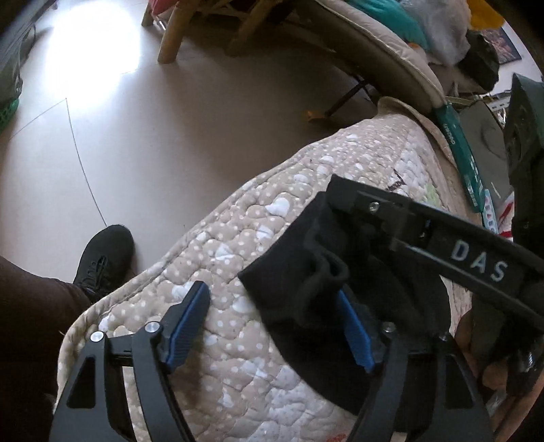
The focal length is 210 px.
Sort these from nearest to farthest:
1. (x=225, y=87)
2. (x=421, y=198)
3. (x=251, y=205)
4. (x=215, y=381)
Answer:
(x=215, y=381)
(x=251, y=205)
(x=421, y=198)
(x=225, y=87)

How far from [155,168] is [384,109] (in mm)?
565

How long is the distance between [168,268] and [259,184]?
97 mm

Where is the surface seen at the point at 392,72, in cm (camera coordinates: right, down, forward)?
(28.5, -36.6, 32.4)

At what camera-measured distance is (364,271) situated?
0.123 m

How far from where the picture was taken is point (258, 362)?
0.096 meters

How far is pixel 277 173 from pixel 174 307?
0.135 meters

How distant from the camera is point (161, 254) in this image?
1.214ft

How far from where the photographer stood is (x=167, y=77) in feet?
1.365

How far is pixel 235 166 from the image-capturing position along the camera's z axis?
1.610ft

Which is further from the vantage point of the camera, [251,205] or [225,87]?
[225,87]

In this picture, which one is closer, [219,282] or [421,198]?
[219,282]

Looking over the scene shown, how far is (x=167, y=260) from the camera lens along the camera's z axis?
0.120m

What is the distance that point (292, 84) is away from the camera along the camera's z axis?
0.674 metres

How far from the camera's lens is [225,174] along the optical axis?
1.554 feet

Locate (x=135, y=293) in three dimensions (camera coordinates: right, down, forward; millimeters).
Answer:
(-83, 40, 104)

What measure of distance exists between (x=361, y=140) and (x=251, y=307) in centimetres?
24.5

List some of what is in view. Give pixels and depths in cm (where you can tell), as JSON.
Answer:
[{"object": "quilted bed cover", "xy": [237, 238], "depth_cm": 13.9}, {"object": "black pants", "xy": [316, 282]}]
